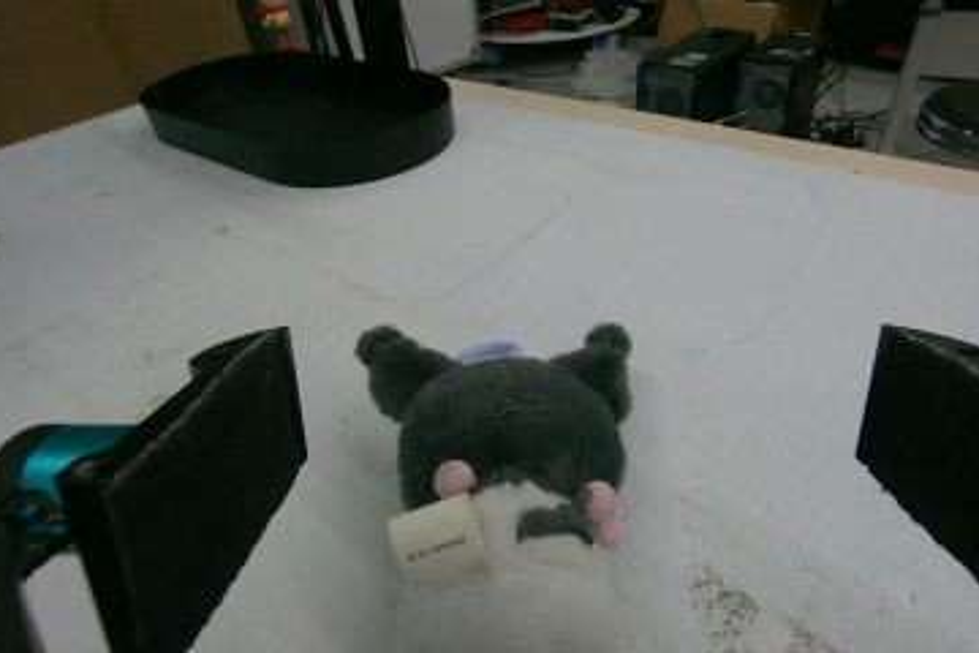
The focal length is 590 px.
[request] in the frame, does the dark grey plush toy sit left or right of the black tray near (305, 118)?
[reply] Right
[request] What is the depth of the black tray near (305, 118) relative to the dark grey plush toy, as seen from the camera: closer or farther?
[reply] Farther
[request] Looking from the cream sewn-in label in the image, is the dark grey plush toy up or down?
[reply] Up
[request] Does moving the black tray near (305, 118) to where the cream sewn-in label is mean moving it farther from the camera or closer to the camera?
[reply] Closer
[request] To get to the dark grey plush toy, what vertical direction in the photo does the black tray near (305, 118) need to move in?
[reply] Down
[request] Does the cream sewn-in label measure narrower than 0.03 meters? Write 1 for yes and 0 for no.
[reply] 1
